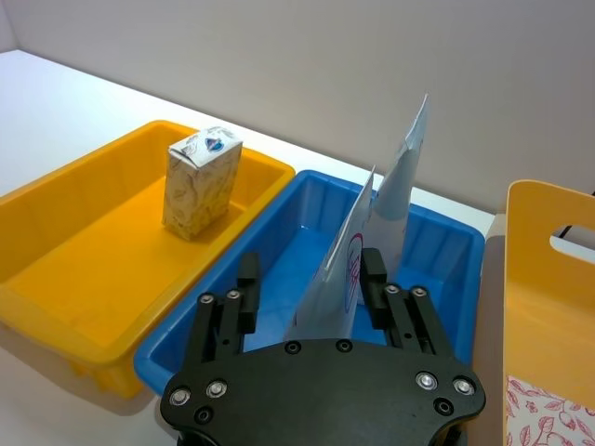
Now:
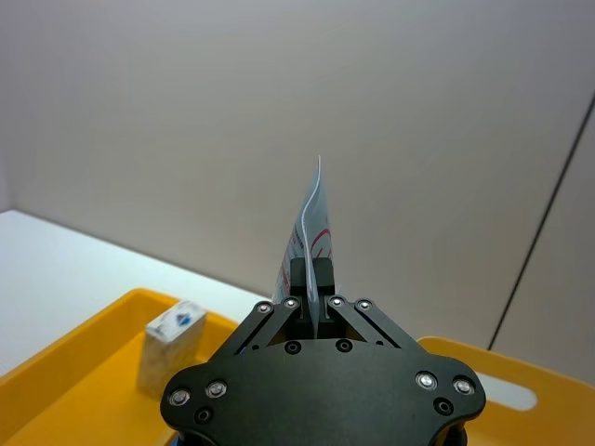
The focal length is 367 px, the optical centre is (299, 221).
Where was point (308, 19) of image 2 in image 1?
out of view
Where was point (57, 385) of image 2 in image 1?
[75, 216]
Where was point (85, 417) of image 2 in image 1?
[109, 252]
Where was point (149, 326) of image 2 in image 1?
[172, 148]
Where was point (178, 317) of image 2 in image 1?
[208, 141]
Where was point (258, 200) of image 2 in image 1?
[303, 20]
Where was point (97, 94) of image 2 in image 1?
out of view
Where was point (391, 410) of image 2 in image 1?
on the gripper
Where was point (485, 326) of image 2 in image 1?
[574, 187]
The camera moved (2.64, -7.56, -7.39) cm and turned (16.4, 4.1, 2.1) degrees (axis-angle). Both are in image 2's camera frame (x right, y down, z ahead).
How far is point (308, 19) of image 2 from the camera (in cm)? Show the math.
Match in image 1: out of view, so can't triangulate
Depth: about 44.9 cm
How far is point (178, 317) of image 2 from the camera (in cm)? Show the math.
Match in image 1: (208, 141)
Lens distortion: small
Corrected for the turn = (208, 141) rotated by (-16.4, -4.1, -2.1) degrees = (181, 251)
Disparity in y = 251 - 317 = -66 px
Pixels from centre = 251 - 221 = 30 px
Depth = (focal length * move down - pixels from centre * move ahead) / disparity = (367 * (-7.56) - 30 * (-7.39)) / (-66) = (-2774.52 - (-221.7)) / (-66) = -2552.82 / (-66) = 38.7 cm
